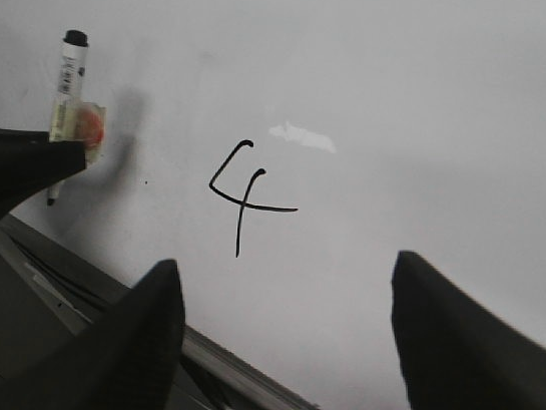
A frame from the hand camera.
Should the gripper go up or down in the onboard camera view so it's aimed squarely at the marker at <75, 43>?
Going by the hand-eye camera, the hand must shift toward the marker at <75, 43> up.
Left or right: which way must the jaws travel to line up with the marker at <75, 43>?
Measured against the claw, the marker at <75, 43> lies left.
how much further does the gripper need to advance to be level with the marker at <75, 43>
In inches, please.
The remaining forward travel before the fingers are even with the marker at <75, 43> is 9.5 inches.
